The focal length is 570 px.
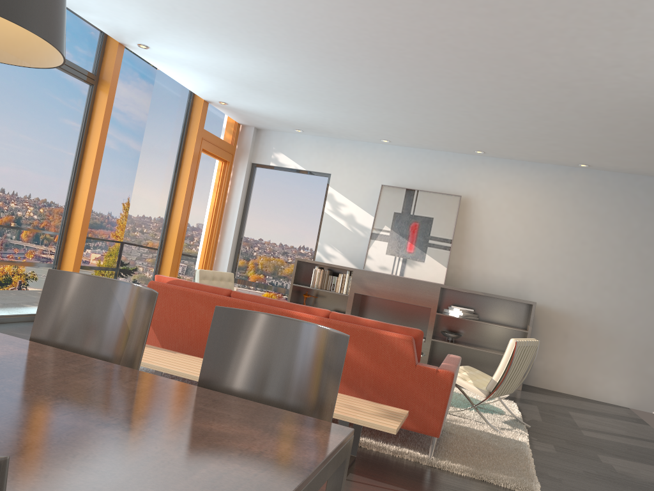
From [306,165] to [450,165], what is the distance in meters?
2.29

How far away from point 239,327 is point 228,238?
7465mm

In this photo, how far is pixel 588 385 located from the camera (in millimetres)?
7753

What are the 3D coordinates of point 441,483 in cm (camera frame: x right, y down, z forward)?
(69, 146, 341)

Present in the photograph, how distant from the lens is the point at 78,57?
19.7ft

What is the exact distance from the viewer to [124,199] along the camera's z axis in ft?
23.4

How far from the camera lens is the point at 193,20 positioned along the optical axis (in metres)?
5.24

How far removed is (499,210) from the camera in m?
8.28

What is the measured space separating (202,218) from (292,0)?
498 cm

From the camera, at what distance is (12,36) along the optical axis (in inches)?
68.8

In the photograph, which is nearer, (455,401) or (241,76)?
(455,401)

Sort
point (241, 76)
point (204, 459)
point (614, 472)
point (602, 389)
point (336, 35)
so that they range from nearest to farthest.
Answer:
point (204, 459)
point (614, 472)
point (336, 35)
point (241, 76)
point (602, 389)

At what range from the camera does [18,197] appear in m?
5.56

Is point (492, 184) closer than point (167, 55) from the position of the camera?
No

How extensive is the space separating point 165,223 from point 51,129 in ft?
8.15

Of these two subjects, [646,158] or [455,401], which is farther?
[646,158]

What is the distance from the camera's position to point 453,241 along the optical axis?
842cm

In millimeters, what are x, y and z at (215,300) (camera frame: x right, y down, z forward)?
(-802, 429, 4076)

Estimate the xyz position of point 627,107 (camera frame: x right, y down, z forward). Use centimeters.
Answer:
(286, -126, 540)

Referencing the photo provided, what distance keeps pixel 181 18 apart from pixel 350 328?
11.0 feet

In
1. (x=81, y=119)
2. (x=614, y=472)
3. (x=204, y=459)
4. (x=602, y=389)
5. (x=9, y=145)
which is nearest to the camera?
(x=204, y=459)

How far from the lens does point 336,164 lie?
355 inches

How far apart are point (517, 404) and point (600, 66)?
3.71m
